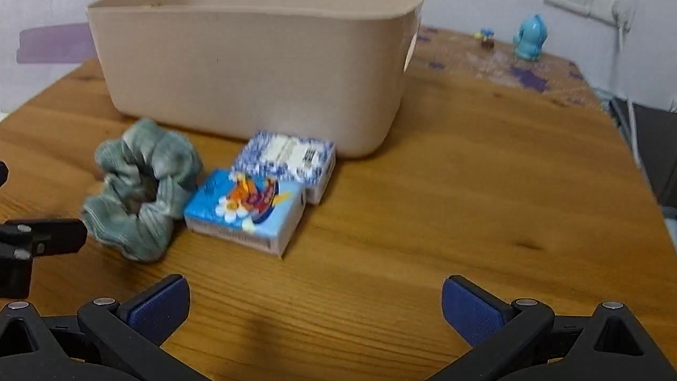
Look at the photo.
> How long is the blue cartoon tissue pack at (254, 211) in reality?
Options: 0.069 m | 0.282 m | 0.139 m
0.069 m
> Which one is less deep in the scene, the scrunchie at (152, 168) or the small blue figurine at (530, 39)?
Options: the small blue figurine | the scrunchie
the scrunchie
